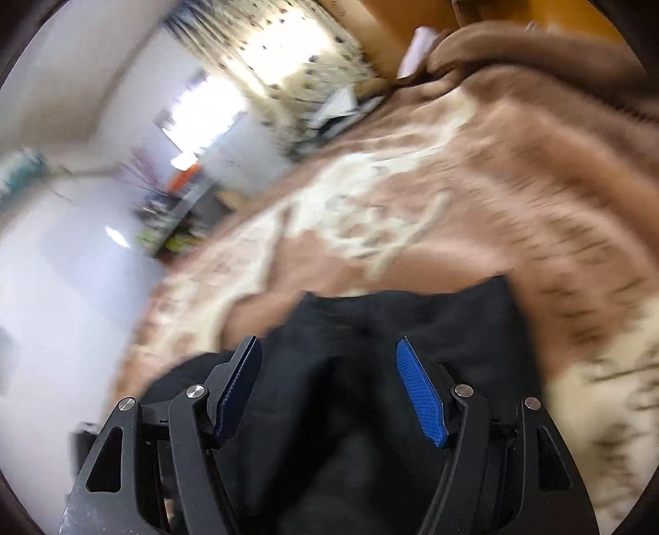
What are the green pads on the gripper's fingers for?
The pads are blue, not green.
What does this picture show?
A gripper's two open jaws are over a black piece of fabric on a brown and cream patterned blanket, with a bright window and a patterned curtain in the blurry background.
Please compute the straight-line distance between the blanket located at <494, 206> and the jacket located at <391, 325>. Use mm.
approx 189mm
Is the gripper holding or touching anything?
The gripper's jaws are open with nothing clearly held between them, though they are close to some dark fabric.
